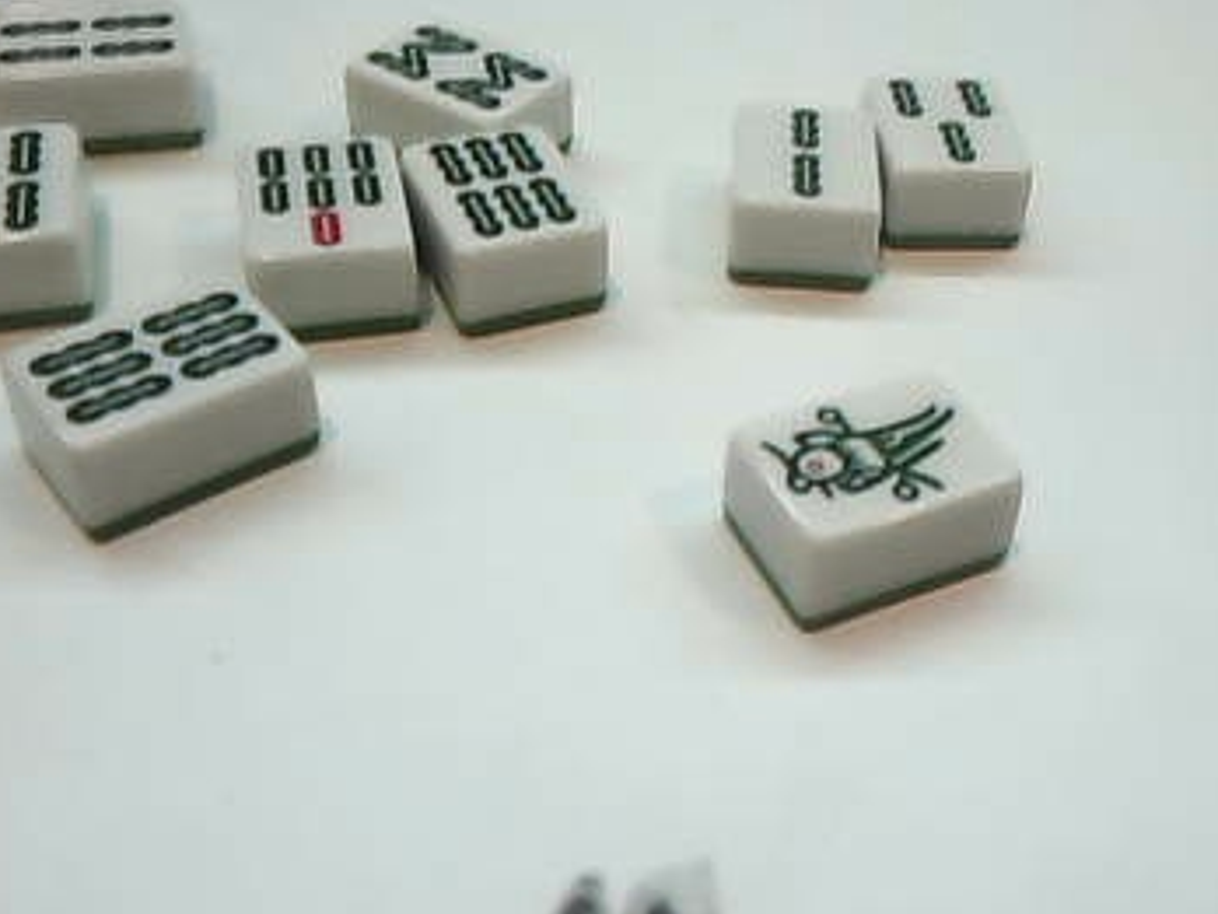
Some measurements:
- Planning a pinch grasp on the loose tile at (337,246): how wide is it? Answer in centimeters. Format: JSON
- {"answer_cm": 3.2}
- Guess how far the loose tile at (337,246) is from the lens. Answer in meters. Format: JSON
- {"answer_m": 0.311}
